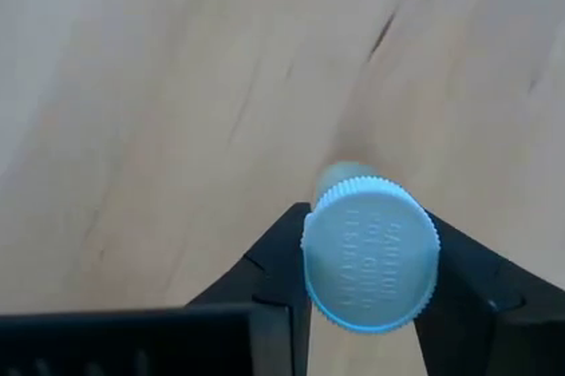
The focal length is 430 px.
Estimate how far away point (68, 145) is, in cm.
21.6
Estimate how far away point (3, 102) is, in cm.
21.3
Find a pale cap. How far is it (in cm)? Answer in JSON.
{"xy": [370, 253], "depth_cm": 7.6}
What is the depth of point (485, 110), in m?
0.240
